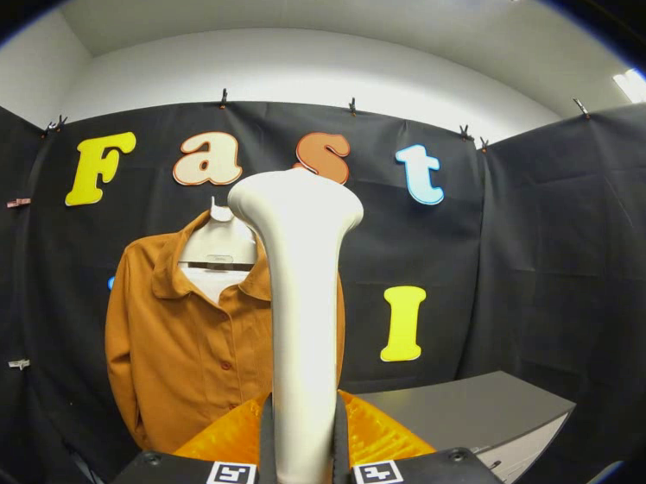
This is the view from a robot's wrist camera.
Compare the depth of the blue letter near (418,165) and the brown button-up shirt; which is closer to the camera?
The brown button-up shirt.
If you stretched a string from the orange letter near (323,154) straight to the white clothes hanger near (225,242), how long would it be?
24.4 inches.
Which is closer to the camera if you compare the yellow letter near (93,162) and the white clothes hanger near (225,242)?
The white clothes hanger.
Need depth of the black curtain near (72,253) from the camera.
28.1 inches.
